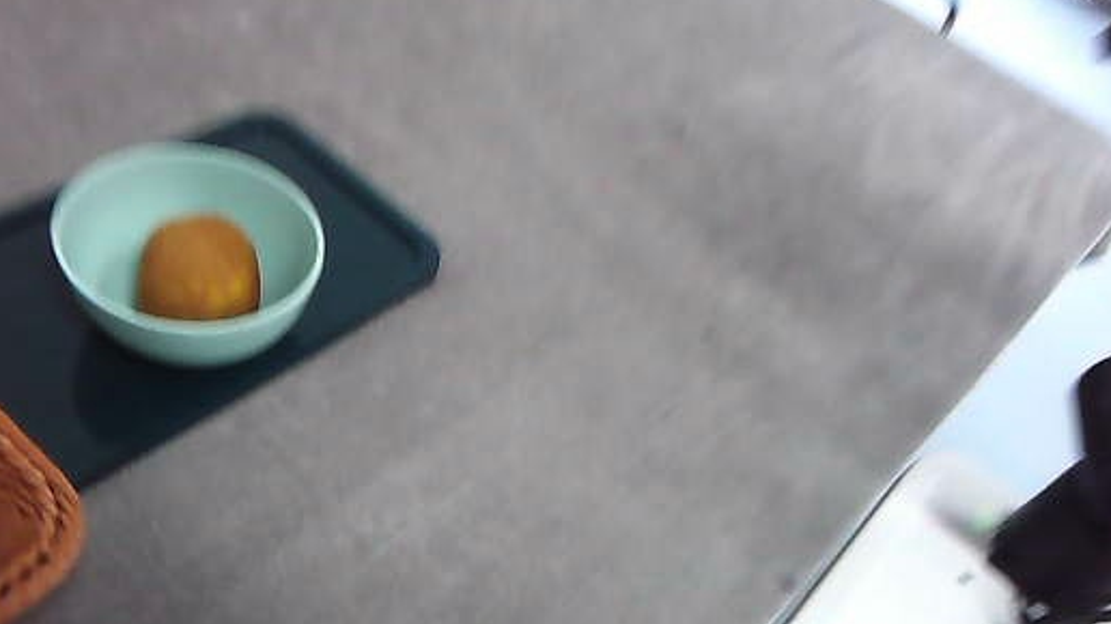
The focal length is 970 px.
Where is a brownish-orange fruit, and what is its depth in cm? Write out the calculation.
Pixel: (199, 267)
Edge pixels: (141, 267), (257, 267)
Size in pixels = 257 - 141 = 116 px
True size ≈ 5.3 cm
Distance from the camera = focal length * true size / size in pixels = 970 * 5.3 / 116 = 44.3 cm
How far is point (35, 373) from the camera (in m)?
0.455
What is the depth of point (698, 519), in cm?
48.9
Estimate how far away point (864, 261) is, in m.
0.639
